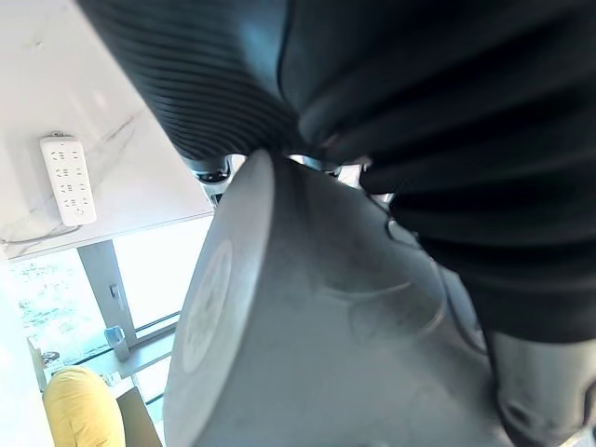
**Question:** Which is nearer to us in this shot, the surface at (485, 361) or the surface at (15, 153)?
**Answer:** the surface at (485, 361)

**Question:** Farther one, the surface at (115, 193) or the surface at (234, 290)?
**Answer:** the surface at (115, 193)

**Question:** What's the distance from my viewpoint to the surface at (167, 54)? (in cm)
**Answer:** roughly 6.6 cm

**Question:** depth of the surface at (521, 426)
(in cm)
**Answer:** roughly 7.4 cm

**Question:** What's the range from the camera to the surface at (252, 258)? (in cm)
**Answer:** roughly 7.2 cm

